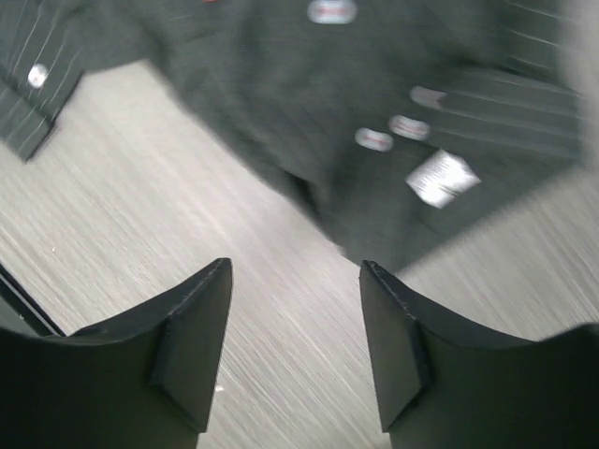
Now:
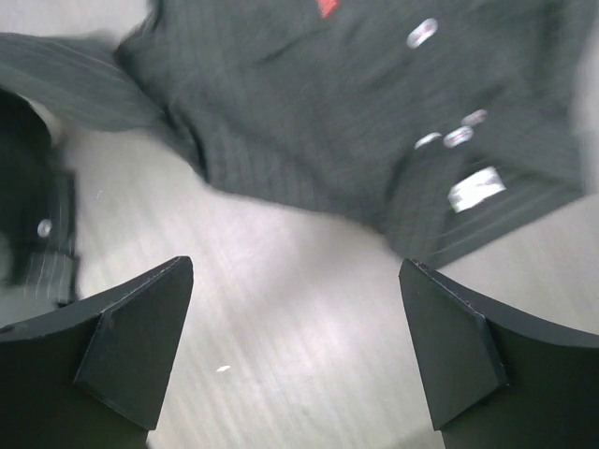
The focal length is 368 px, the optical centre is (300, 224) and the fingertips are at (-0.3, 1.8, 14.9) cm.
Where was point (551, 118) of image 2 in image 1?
[531, 84]
